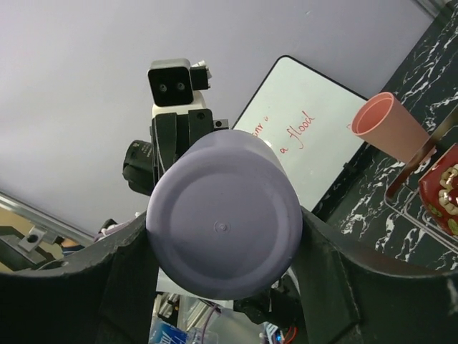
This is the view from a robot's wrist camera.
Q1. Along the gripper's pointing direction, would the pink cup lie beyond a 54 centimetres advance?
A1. No.

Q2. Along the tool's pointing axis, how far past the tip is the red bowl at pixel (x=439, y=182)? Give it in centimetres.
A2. 10.3

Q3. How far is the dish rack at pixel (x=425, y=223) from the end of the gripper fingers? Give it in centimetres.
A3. 41.3

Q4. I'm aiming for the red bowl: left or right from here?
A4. right

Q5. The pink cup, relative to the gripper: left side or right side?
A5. right

